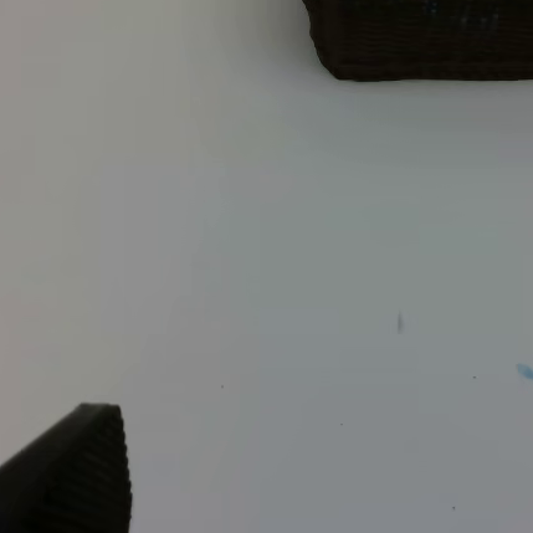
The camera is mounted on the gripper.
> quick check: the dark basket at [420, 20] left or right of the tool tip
right
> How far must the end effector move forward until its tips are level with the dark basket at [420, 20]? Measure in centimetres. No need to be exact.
40 cm
